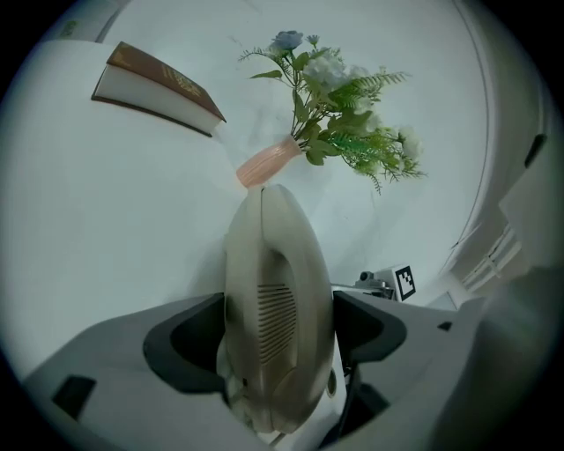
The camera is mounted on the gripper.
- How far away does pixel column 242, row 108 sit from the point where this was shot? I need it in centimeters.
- 27.1 centimeters
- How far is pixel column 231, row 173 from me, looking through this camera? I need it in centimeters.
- 23.8 centimeters
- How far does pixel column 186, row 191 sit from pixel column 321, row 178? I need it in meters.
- 0.386 meters
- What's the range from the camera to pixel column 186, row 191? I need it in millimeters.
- 137 millimeters
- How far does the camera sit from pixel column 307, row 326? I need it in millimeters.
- 67 millimeters
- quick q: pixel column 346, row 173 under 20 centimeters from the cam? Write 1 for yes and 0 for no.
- 0
